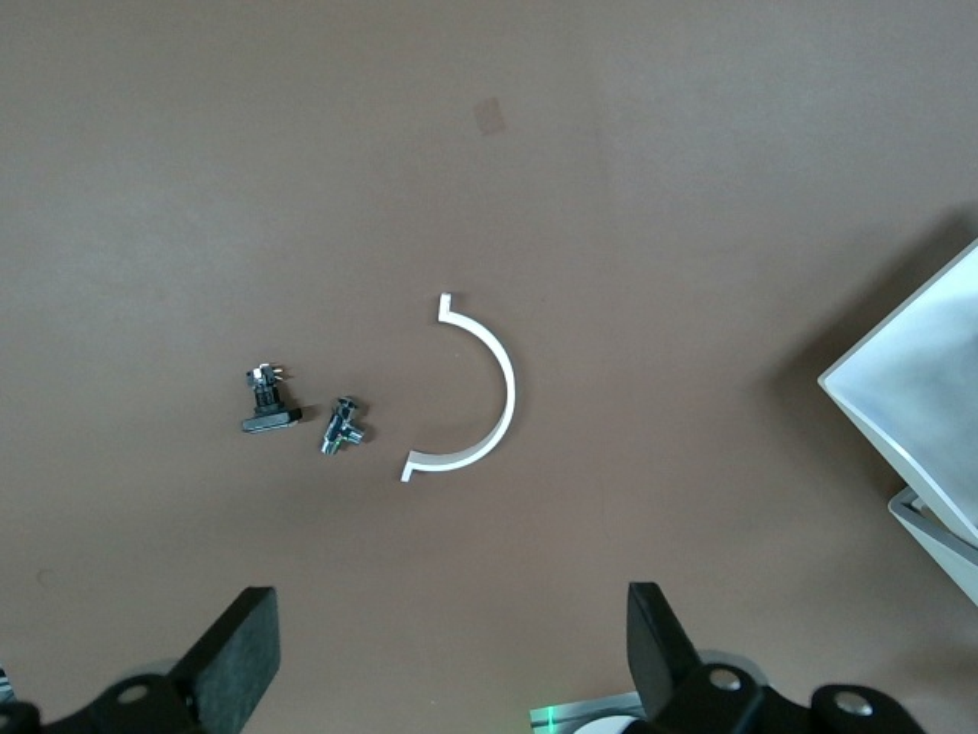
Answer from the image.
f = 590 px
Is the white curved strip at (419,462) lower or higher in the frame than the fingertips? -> higher
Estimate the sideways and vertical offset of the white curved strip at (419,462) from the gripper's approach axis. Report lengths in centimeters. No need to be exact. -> 7 cm left / 7 cm down
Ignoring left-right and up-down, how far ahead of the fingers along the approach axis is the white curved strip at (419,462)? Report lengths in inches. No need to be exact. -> 17 in
